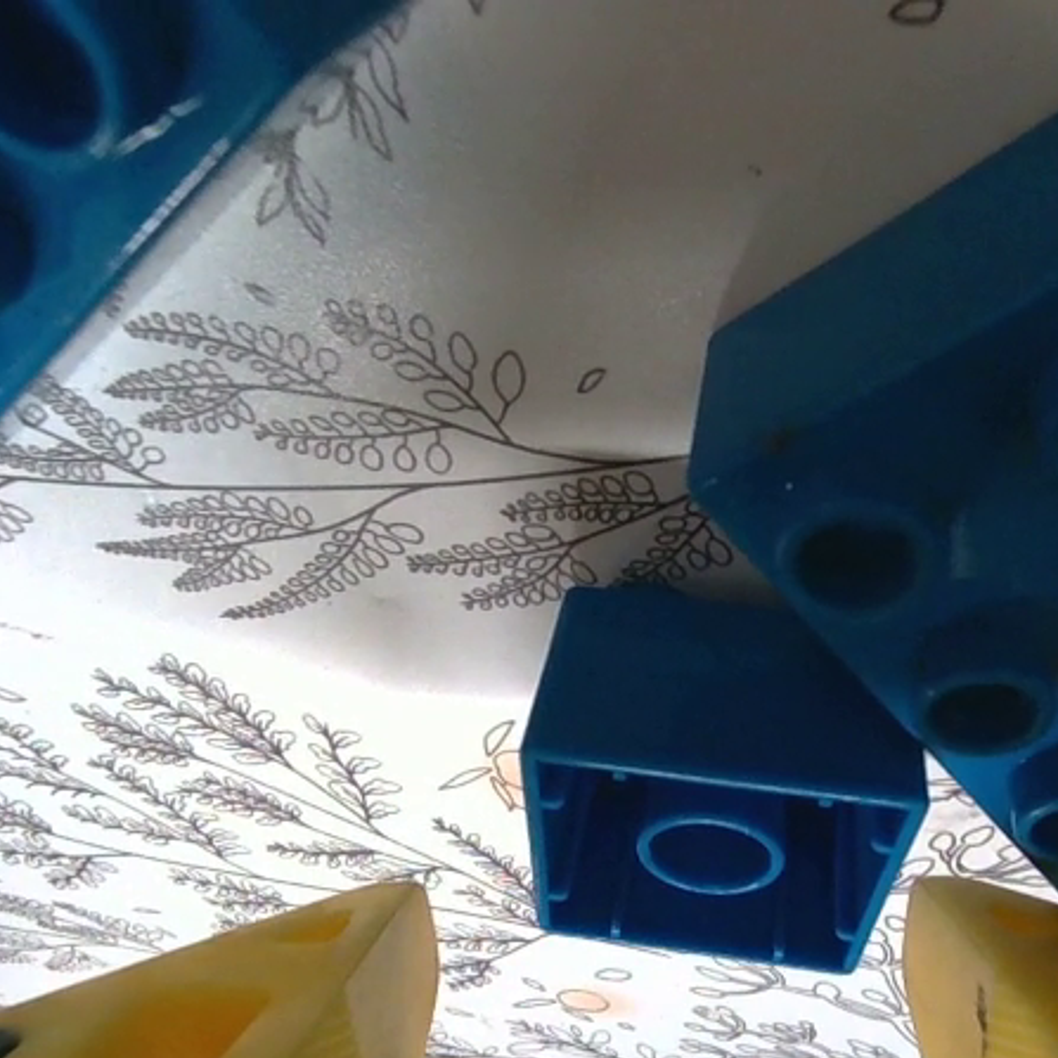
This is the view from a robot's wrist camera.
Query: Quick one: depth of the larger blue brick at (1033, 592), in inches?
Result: About 2.3 inches.
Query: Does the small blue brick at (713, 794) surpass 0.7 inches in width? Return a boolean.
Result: true
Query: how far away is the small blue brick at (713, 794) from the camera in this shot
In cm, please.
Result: About 7.9 centimetres.
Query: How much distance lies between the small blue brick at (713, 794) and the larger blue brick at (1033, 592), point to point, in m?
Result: ~0.033 metres
